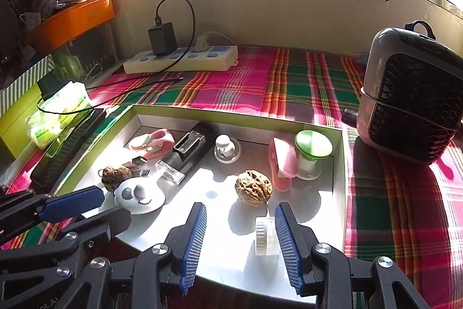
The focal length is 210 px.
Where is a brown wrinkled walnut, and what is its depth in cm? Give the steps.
Position in the image: (253, 187)
Edge pixels: (237, 180), (270, 196)
Size in pixels = sqrt((270 - 237)**2 + (196 - 180)**2) = 37 px
True size ~ 2.9 cm
Distance from the camera = focal length * true size / size in pixels = 210 * 2.9 / 37 = 16.5 cm
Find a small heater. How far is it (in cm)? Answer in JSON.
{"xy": [417, 87], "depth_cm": 13.2}
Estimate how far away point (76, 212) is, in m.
0.125
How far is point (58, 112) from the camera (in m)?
0.268
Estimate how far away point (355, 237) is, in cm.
14.4
